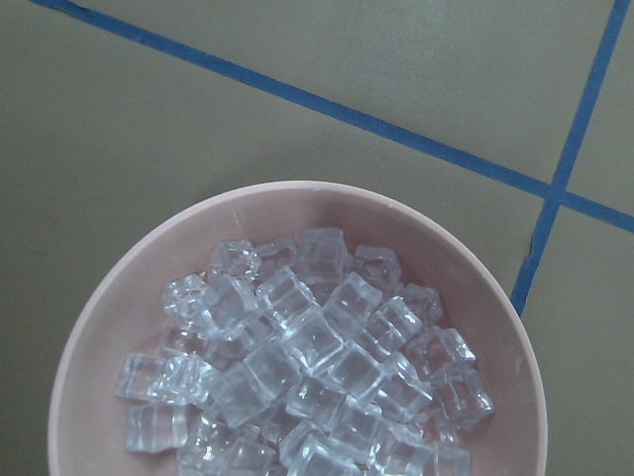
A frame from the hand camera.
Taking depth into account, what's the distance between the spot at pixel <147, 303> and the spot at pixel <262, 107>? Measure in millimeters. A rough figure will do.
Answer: approx 146 millimetres
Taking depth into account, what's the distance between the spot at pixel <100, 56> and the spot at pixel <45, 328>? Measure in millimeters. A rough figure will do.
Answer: approx 179 millimetres
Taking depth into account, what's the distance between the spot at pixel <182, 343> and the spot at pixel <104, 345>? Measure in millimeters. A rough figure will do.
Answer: approx 38 millimetres
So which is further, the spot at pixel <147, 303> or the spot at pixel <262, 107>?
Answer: My answer is the spot at pixel <262, 107>.
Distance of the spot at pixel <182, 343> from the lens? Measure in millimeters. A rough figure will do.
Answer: Somewhere near 233 millimetres.
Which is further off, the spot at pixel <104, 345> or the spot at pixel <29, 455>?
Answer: The spot at pixel <29, 455> is the more distant one.
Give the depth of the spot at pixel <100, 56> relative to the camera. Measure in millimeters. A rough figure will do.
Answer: Roughly 301 millimetres.
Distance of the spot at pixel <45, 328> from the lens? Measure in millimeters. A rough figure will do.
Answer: The depth is 284 millimetres.
